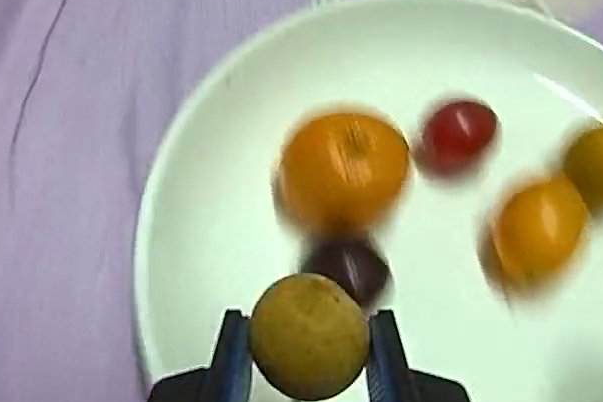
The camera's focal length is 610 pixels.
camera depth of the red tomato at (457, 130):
22.5 centimetres.
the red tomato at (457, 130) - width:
3.4 centimetres.
